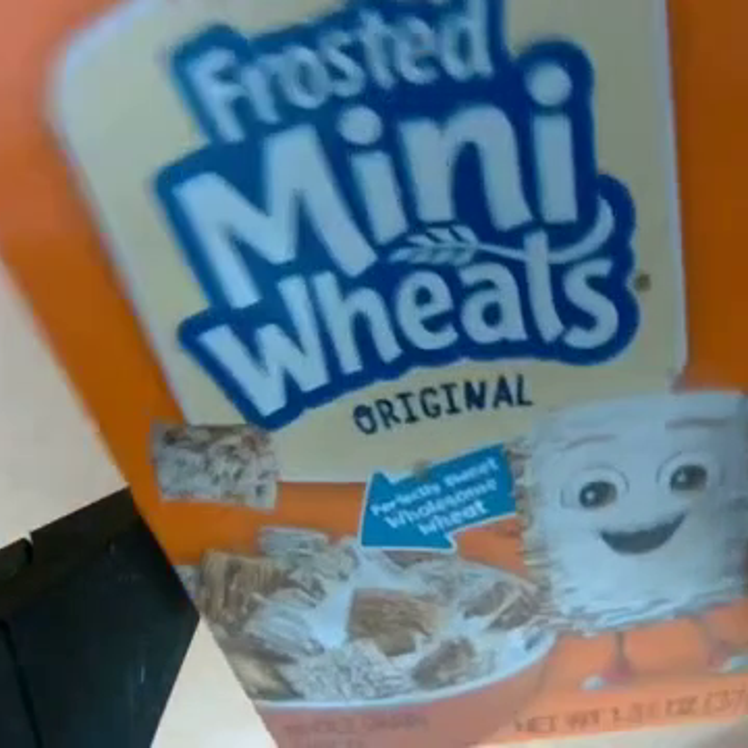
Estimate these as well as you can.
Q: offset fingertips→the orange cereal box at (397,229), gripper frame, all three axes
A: Left 0.5 in; up 1.8 in; back 1.4 in.
